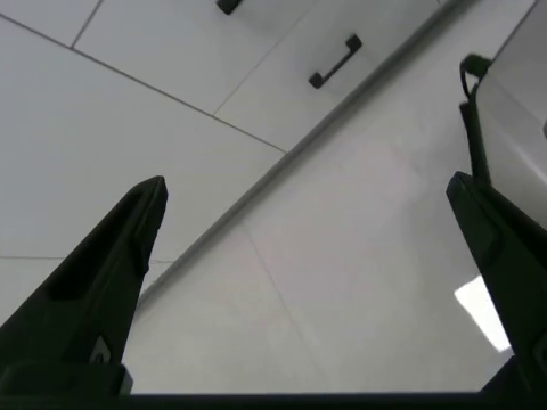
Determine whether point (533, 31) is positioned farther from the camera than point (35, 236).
No.
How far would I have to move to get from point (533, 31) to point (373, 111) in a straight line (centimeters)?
35.6
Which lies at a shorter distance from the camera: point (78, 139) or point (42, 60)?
point (42, 60)
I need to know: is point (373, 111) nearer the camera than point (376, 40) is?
No.
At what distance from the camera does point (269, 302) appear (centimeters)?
86.4
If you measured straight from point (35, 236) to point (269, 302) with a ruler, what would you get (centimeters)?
48.7
